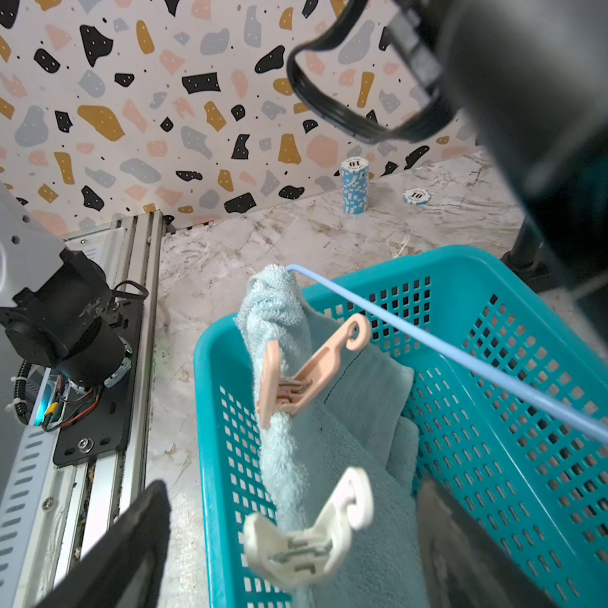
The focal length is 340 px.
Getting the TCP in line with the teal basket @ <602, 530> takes 20.4 centimeters to the right and 13.9 centimeters down.
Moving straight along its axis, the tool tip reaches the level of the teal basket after 7.8 centimeters.
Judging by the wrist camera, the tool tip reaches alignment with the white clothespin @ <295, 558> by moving down.
